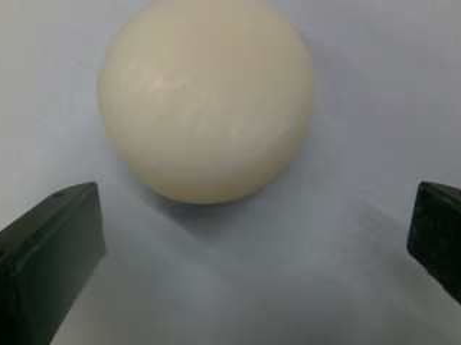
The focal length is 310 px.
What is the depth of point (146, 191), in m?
0.120
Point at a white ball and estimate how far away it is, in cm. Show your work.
Pixel: (206, 92)
Endpoints: (98, 102), (313, 102)
Size in the image = 313 − 98 = 215 px
Real size ≈ 6.2 cm
Depth = focal length × real size ÷ size in the image = 310 × 6.2 ÷ 215 = 8.9 cm
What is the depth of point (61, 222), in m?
0.070
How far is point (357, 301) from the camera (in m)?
0.108
